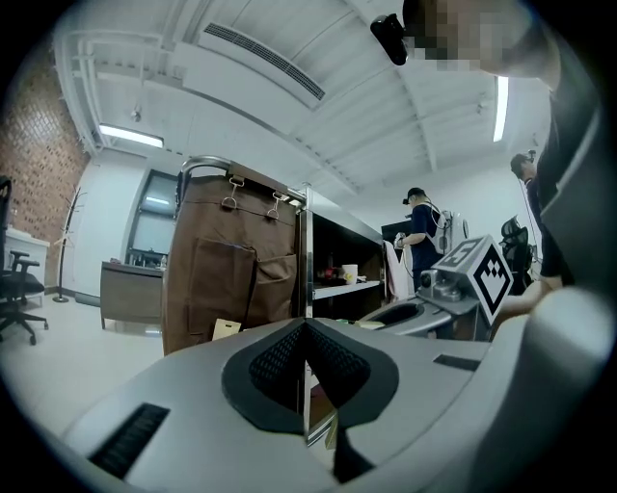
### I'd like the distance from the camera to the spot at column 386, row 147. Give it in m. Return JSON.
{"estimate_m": 2.30}

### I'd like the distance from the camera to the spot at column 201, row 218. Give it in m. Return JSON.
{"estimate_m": 0.25}

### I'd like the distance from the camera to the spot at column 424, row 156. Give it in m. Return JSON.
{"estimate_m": 2.28}

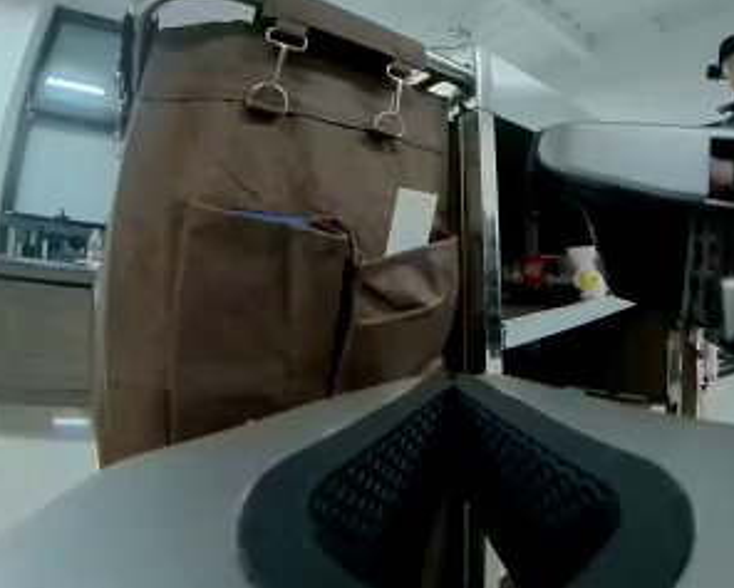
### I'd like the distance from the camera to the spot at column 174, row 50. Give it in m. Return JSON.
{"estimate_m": 0.25}

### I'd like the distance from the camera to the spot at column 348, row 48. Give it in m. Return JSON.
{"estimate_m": 0.26}

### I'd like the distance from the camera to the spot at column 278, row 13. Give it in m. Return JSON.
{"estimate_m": 0.22}

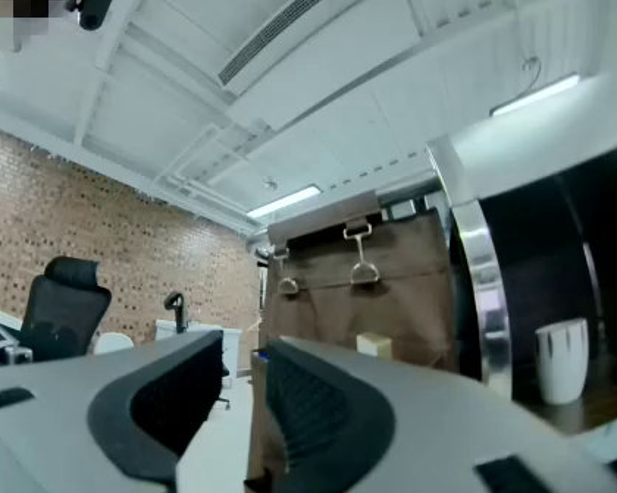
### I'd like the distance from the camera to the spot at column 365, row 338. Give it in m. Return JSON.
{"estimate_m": 0.23}

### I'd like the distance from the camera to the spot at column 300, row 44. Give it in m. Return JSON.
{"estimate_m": 1.23}

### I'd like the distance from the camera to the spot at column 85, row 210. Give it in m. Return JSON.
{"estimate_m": 1.73}

